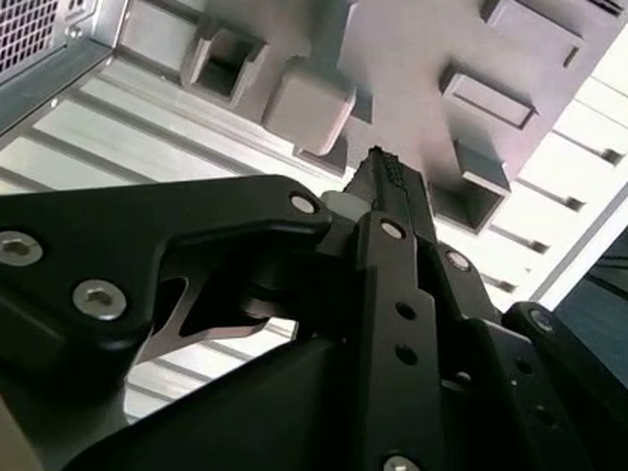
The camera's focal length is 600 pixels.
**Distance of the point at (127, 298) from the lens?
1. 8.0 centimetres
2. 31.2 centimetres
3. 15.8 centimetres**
1

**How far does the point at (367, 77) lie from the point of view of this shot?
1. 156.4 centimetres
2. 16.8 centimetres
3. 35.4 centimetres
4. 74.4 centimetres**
3

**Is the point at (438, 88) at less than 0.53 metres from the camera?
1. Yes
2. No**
1

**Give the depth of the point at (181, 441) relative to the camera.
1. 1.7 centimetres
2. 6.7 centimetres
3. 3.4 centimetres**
2

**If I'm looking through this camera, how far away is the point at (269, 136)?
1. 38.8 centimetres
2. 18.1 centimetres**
1

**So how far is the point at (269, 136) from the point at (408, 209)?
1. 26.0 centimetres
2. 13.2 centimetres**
1

